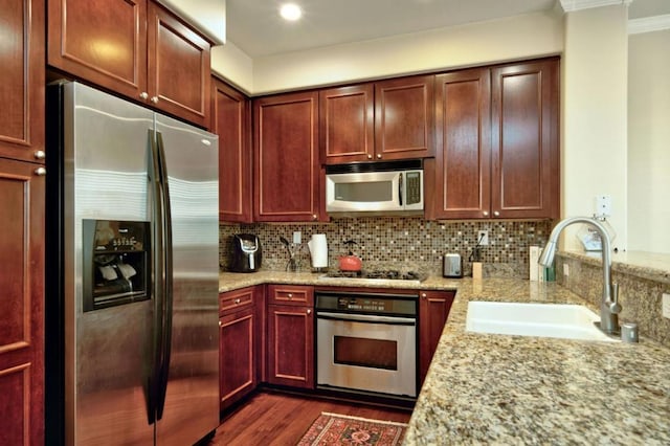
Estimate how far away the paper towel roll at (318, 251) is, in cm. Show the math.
Opposite edges: (315, 233), (320, 269)
Physical span: about 29.4 cm
Apparent span = sqrt((320 - 315)^2 + (269 - 233)^2) = 36 px
Focal length: about 410 px
Distance from the camera = focal length * physical span / apparent span = 410 * 29.4 / 36 = 334.8 cm
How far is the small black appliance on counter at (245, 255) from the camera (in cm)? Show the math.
Opposite edges: (245, 233), (245, 272)
Physical span: about 31.7 cm
Apparent span = 272 - 233 = 39 px
Distance from the camera = focal length * physical span / apparent span = 410 * 31.7 / 39 = 333.3 cm
